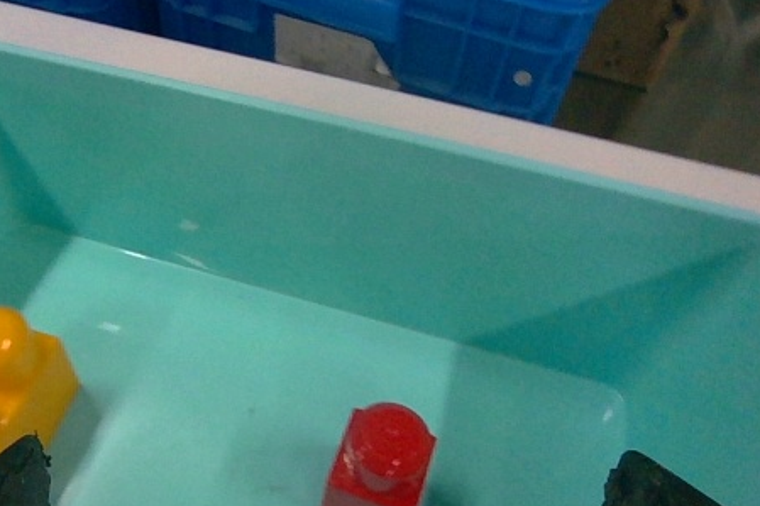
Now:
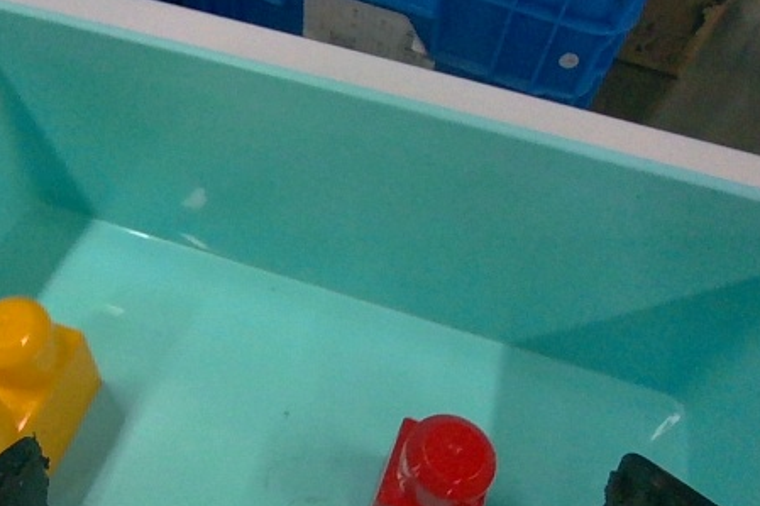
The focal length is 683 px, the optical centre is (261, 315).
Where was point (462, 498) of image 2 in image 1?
[402, 477]
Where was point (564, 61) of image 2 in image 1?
[518, 79]
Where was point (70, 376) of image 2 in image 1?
[48, 379]
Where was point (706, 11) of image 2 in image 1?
[669, 26]
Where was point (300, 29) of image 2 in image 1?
[272, 55]
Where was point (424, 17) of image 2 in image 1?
[386, 41]
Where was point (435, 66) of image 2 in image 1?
[400, 87]
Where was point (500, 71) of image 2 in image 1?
[460, 90]
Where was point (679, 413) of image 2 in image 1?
[619, 399]
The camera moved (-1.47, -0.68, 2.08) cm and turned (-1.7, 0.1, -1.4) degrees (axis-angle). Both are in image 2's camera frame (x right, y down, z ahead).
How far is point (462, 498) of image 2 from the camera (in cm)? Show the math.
Same point in image 1: (402, 477)
Lens distortion: small
With the camera's turn undone = (402, 477) rotated by (1.7, -0.1, 1.4) degrees = (396, 459)
Shift in x = 396 - 462 = -66 px
Pixels from centre = 396 - 261 = 135 px
Depth = (focal length * move right - pixels from centre * move ahead) / shift = (683 * (-1.47) - 135 * 2.08) / (-66) = (-1004.01 - 280.8) / (-66) = -1284.81 / (-66) = 19.5 cm
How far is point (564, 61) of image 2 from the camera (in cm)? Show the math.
Same point in image 1: (518, 79)
Lens distortion: small
With the camera's turn undone = (518, 79) rotated by (1.7, -0.1, 1.4) degrees = (525, 63)
Shift in x = 525 - 564 = -39 px
Pixels from centre = 525 - 261 = 264 px
Depth = (focal length * move right - pixels from centre * move ahead) / shift = (683 * (-1.47) - 264 * 2.08) / (-39) = (-1004.01 - 549.12) / (-39) = -1553.13 / (-39) = 39.8 cm
